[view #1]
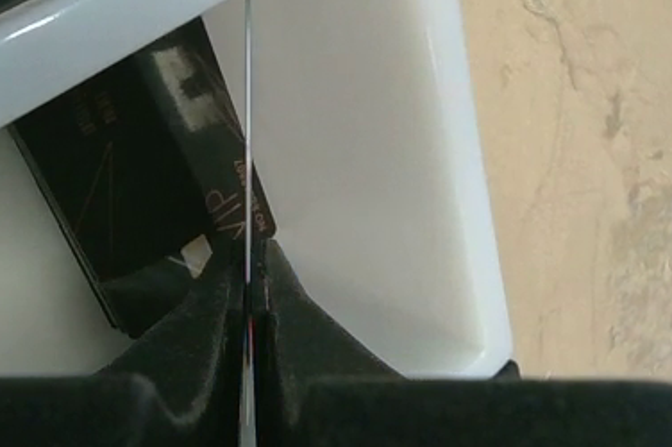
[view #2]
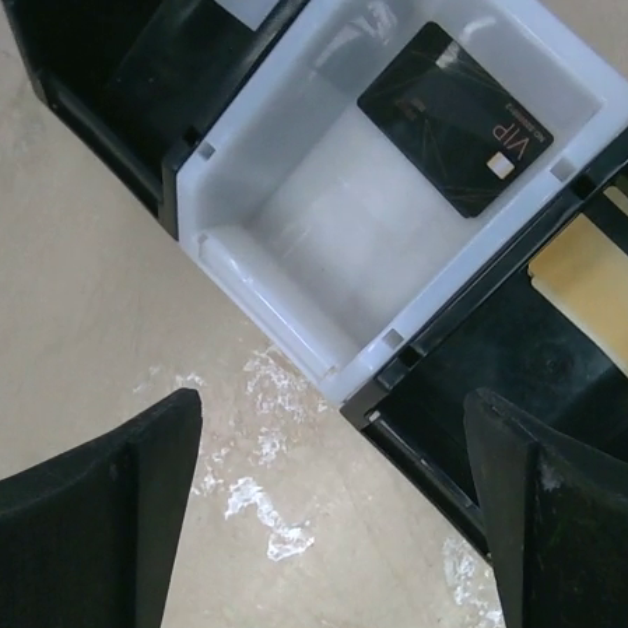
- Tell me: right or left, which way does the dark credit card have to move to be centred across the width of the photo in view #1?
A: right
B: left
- A
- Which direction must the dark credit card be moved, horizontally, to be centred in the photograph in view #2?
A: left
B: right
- A
